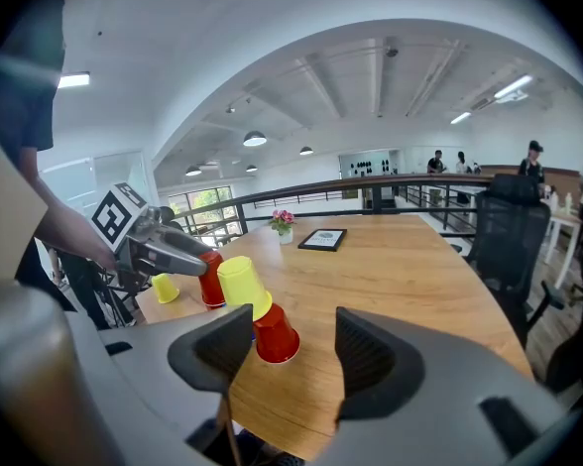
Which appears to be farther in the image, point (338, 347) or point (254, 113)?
point (254, 113)

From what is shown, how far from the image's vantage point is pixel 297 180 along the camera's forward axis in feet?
20.877

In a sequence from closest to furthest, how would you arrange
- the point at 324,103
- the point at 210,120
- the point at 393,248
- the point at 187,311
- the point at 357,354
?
the point at 357,354
the point at 187,311
the point at 393,248
the point at 210,120
the point at 324,103

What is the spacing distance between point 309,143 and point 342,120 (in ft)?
5.018

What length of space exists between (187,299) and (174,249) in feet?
0.888

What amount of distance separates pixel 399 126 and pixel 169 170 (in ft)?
26.384

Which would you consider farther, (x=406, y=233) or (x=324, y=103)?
(x=324, y=103)

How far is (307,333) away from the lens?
0.233 metres

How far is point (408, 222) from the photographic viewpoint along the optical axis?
2.111 feet

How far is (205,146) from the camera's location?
448.2 centimetres

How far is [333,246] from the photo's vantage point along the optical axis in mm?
523

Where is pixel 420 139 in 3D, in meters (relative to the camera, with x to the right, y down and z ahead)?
(4.504, -3.324, 3.750)

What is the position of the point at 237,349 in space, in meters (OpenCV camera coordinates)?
(-0.032, 0.068, 0.071)

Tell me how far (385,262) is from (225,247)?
700 mm

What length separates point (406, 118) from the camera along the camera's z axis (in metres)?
3.628

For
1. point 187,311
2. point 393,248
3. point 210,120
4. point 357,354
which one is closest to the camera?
point 357,354

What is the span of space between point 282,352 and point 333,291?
183 mm

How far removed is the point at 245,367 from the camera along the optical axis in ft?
0.599

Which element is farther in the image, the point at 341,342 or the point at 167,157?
the point at 167,157

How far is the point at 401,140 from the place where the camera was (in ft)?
13.608

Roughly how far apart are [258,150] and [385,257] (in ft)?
22.969

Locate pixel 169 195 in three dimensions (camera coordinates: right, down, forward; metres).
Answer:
(-4.311, -1.327, 4.384)

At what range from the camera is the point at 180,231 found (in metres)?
0.261
